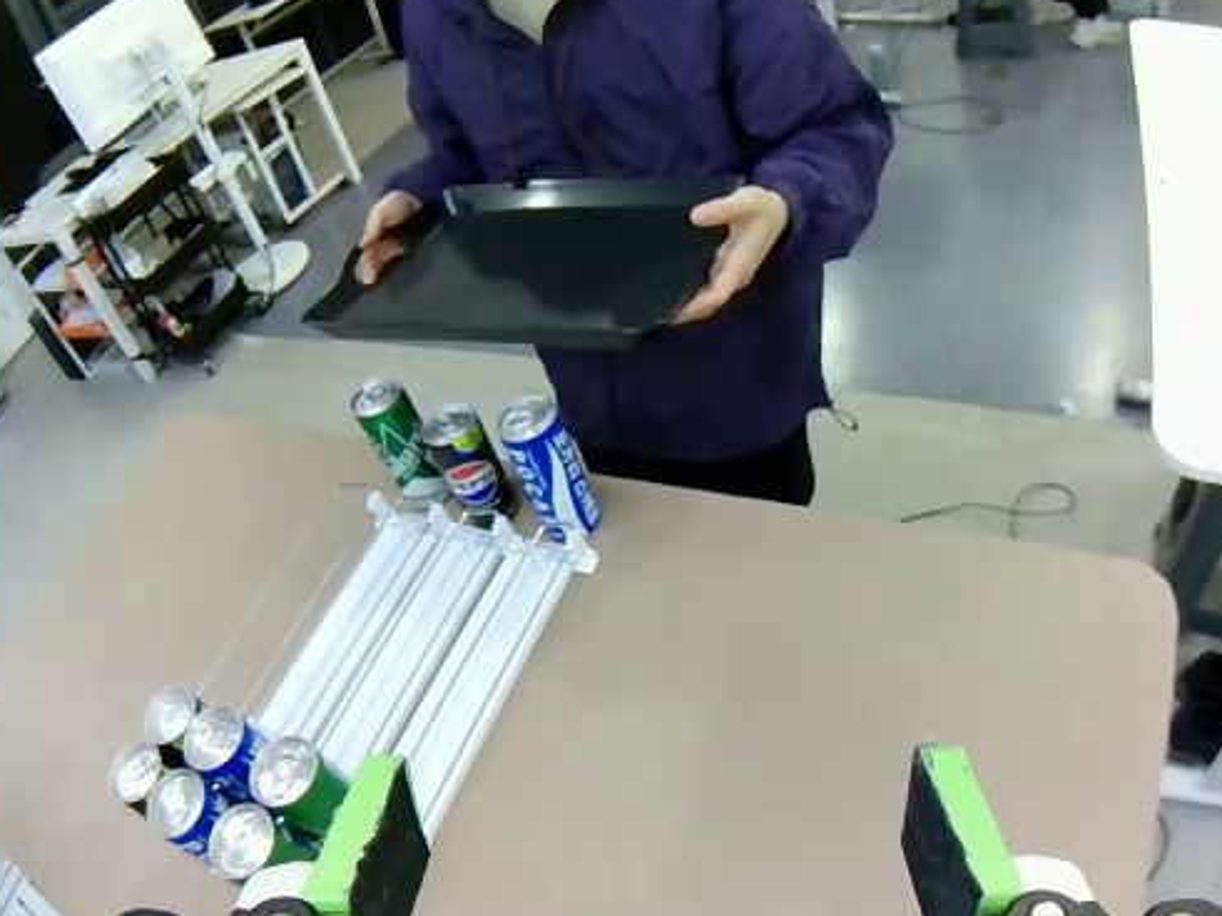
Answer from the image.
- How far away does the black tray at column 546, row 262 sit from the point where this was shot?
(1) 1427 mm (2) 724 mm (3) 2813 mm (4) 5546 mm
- 2
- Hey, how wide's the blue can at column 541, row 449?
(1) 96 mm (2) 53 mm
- 2
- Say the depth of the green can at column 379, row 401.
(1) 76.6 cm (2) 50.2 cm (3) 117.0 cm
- 1
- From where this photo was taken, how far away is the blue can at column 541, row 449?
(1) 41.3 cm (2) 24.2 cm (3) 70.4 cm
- 3
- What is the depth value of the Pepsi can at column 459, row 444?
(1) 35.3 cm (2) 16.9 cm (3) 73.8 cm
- 3
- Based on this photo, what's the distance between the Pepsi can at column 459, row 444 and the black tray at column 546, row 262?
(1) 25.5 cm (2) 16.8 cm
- 2
